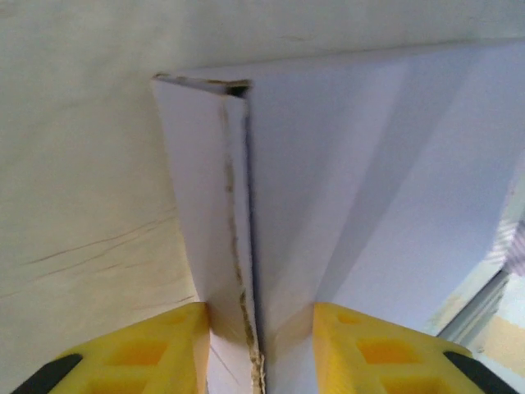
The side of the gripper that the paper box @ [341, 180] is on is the right.
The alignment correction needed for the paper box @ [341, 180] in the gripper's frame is 0.8 inches right and 1.6 inches up.
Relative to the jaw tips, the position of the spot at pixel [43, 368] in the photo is lower.
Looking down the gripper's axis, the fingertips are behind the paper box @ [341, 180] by 0.4 inches.
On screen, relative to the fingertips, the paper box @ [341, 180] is higher.
